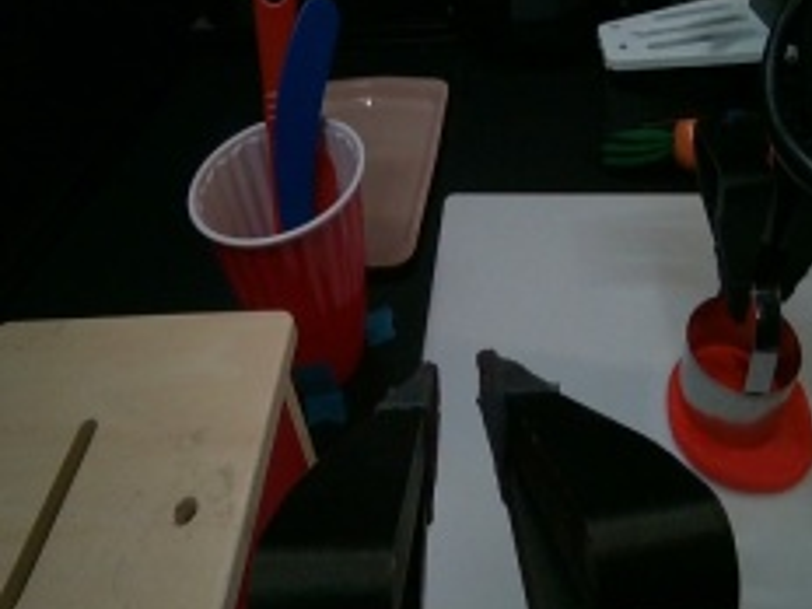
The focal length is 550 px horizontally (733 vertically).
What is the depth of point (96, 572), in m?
0.177
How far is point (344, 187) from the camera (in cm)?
32.5
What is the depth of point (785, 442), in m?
0.278
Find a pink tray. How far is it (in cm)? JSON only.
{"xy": [397, 120], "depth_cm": 51.5}
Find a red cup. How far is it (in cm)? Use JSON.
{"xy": [313, 271], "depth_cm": 28.1}
